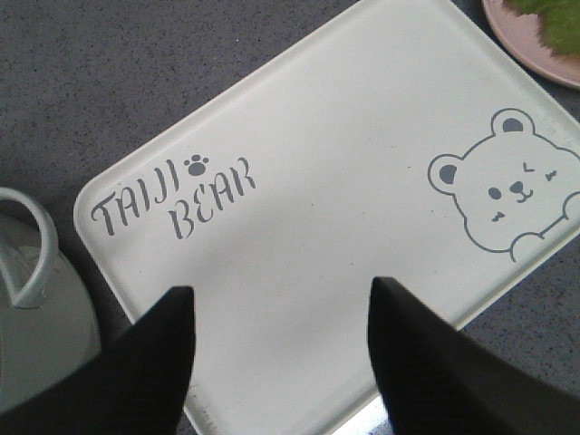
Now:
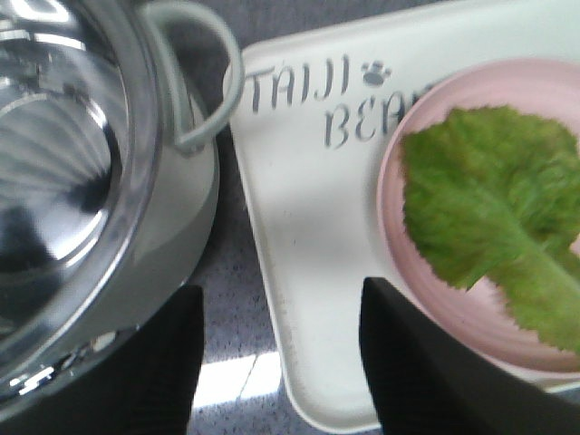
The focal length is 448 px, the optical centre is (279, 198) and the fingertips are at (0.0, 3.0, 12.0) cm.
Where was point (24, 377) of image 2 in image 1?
out of view
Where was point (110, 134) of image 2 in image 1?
out of view
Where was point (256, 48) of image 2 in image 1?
[93, 182]
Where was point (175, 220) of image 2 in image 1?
[60, 363]
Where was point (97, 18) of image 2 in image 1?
out of view
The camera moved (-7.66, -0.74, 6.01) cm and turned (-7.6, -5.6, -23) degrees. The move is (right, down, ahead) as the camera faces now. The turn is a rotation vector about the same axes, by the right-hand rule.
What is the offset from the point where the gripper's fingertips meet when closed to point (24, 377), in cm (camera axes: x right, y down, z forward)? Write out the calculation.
Same point in image 1: out of view, so can't triangulate
Estimated depth ~ 18.3 cm
Right of the camera ~ -10.3 cm
Down from the camera ~ 7.2 cm
From the fingertips = (right, down, depth) - fingertips = (-10.3, 7.2, 18.3) - (0.0, 3.0, 12.0) = (-10.3, 4.2, 6.3) cm
Would closing now pinch that exact spot? no
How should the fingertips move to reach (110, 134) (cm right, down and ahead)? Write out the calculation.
Same point in image 1: out of view, so can't triangulate
Estimated depth ~ 29.3 cm
Right of the camera = (x - centre x) * depth / focal length = (110 - 279) * 29.3 / 448 = -11.1 cm
Down from the camera = (y - centre y) * depth / focal length = (134 - 198) * 29.3 / 448 = -4.2 cm
From the fingertips = (right, down, depth) - fingertips = (-11.1, -4.2, 29.3) - (0.0, 3.0, 12.0) = (-11.1, -7.2, 17.3) cm
Would closing now pinch that exact spot? no
